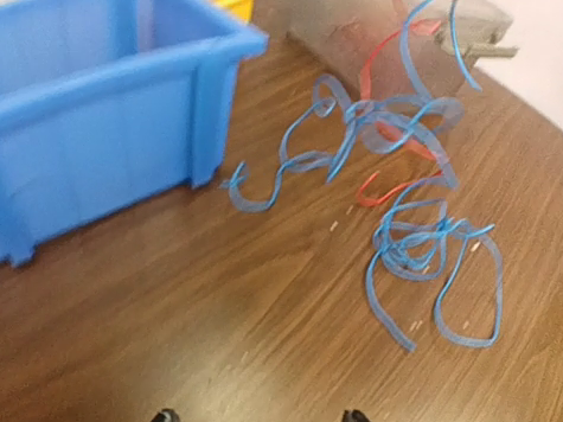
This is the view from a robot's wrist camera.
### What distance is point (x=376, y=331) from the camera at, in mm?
Estimated at 238 millimetres.

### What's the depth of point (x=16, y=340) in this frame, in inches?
Approximately 7.3 inches.

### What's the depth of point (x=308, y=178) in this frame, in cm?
It's 31.1 centimetres away.

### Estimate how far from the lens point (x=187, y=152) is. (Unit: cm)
The camera is 26.1 centimetres from point (x=187, y=152).

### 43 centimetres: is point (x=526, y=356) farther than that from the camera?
no

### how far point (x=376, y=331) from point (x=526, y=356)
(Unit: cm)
Approximately 12.6 centimetres.

